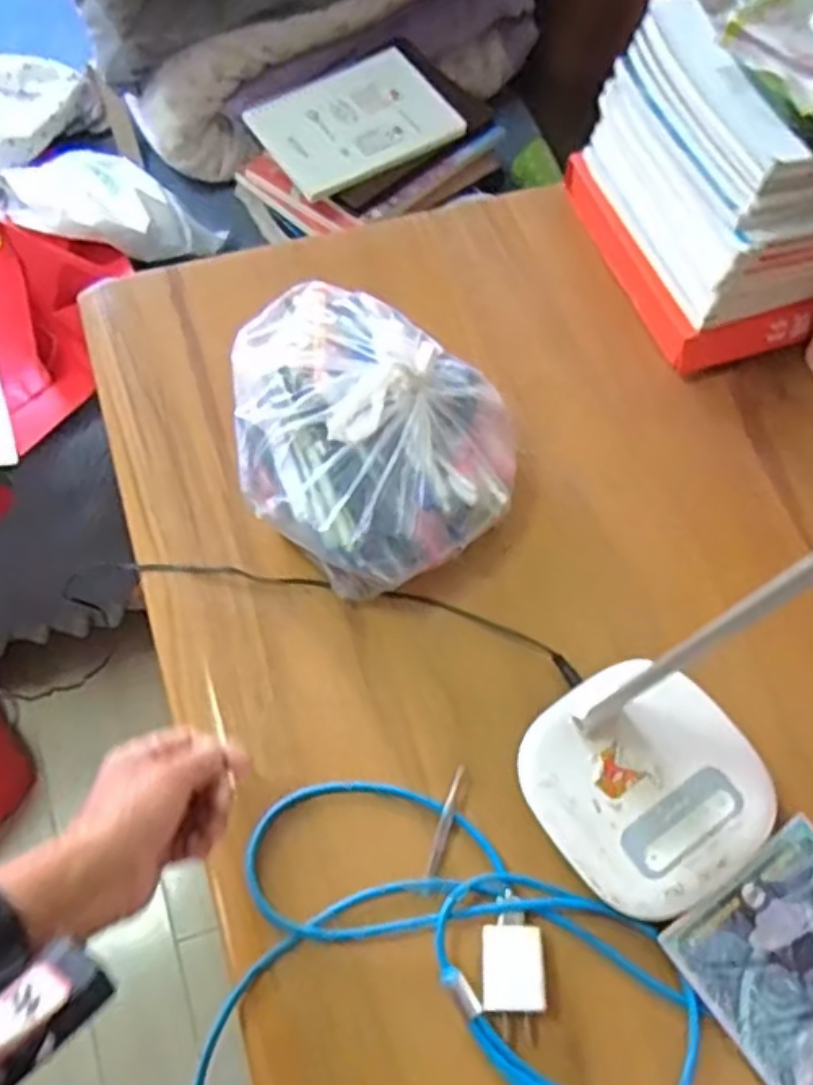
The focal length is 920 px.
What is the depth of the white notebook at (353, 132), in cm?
102.3
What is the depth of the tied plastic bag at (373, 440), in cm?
67.3
